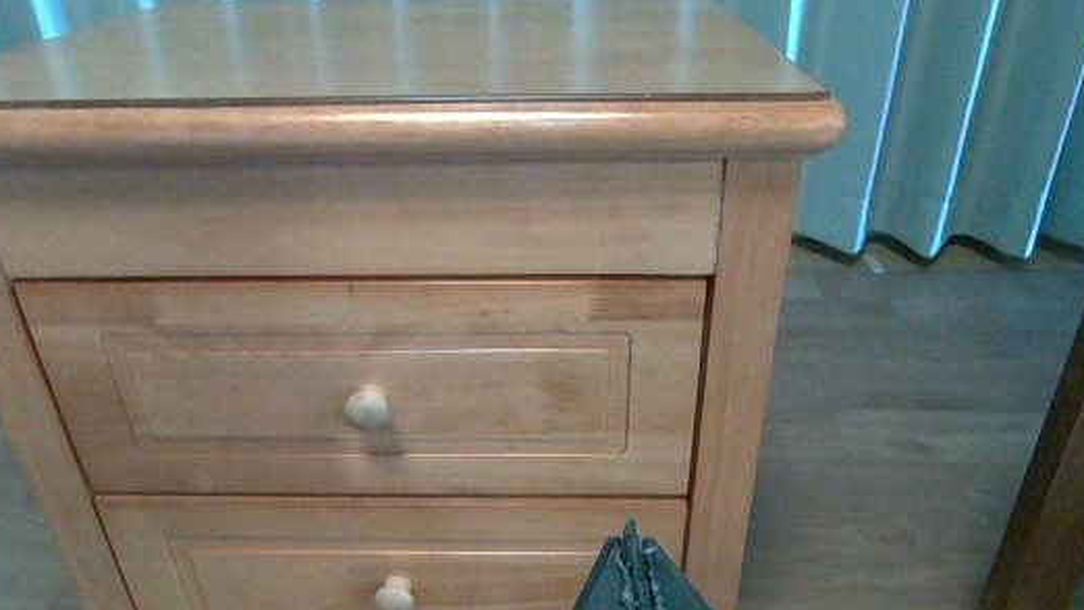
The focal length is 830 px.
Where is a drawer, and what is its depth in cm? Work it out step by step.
Position in the image: (553, 384)
Opposite edges: (52, 387), (696, 387)
Size in the image = 696 - 52 = 644 px
Physical size ≈ 37.1 cm
Depth = focal length * physical size / size in the image = 830 * 37.1 / 644 = 47.8 cm
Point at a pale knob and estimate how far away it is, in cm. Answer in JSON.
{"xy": [397, 600], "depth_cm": 53.7}
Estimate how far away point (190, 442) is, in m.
0.495
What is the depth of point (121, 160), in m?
0.397
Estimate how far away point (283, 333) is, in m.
0.452
